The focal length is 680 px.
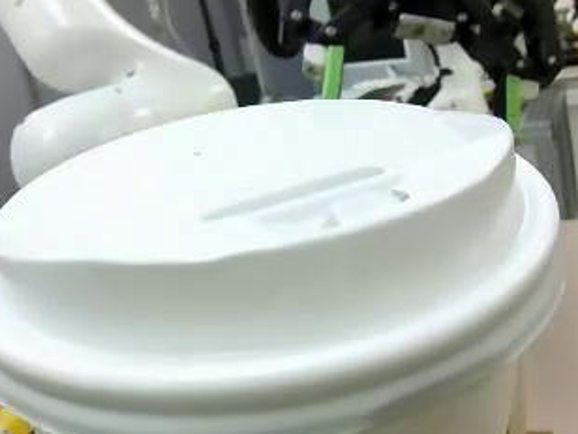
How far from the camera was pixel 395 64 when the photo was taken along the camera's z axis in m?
2.920

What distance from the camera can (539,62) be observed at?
351mm

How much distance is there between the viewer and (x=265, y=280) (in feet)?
0.213

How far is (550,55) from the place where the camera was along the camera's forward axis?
35.0cm

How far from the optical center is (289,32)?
0.353 metres

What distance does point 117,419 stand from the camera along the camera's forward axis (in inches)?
2.61

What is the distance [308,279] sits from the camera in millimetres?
65

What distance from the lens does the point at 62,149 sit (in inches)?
23.05

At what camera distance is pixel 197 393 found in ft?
0.207
